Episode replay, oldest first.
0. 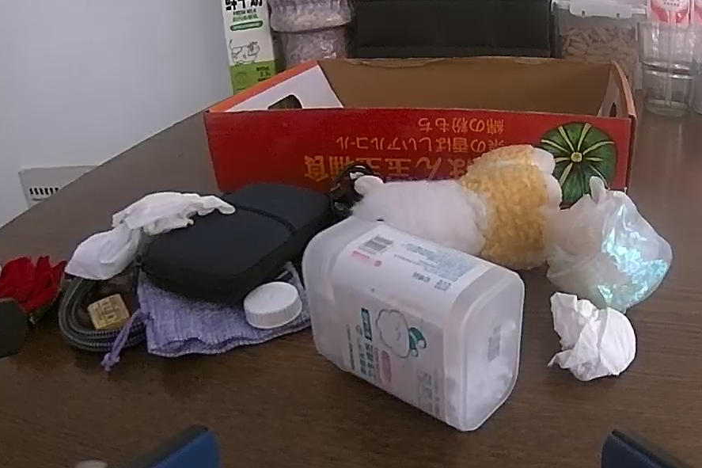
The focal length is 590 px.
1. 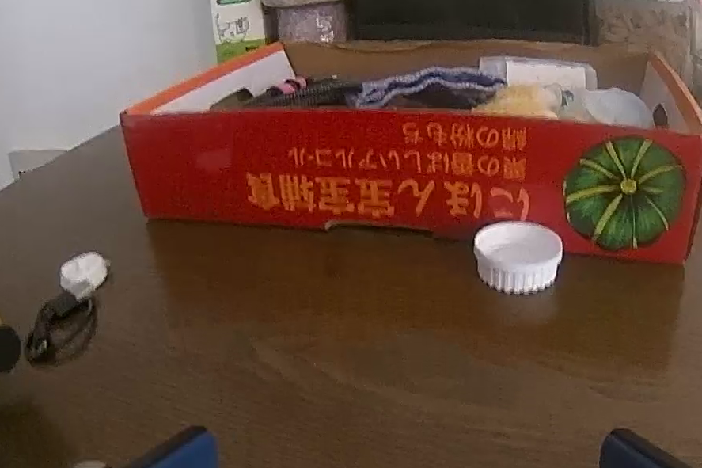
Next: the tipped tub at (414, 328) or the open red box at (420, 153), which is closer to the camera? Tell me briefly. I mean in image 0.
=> The tipped tub, I think.
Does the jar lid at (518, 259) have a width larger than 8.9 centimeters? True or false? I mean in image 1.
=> false
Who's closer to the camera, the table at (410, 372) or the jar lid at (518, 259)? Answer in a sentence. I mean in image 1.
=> The table is the nearer one.
